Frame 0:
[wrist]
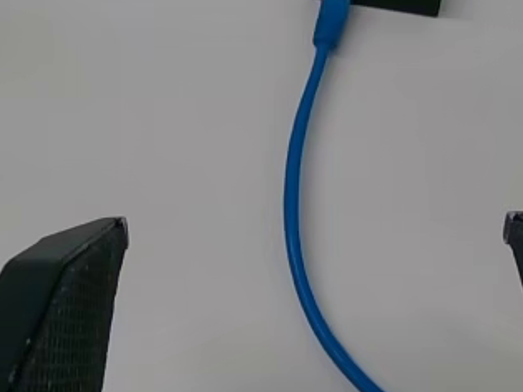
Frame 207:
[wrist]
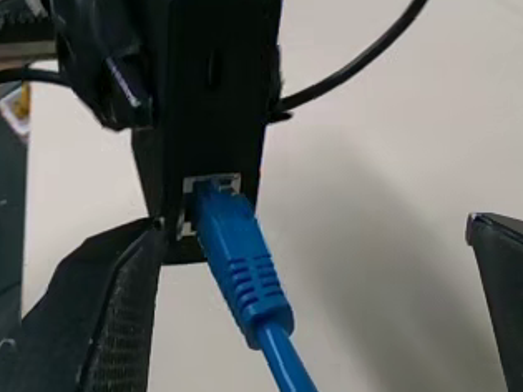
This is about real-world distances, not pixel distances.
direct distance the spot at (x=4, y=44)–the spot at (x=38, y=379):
0.155 meters
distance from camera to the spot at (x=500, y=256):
0.093 meters
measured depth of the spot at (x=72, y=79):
0.151 meters
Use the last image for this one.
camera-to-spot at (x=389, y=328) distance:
0.297 meters
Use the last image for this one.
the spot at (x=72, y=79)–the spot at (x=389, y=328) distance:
0.197 meters
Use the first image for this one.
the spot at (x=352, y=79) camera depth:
0.263 meters
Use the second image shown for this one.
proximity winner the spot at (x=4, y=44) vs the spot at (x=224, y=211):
The spot at (x=224, y=211)
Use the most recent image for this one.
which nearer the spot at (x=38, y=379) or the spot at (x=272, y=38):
The spot at (x=38, y=379)
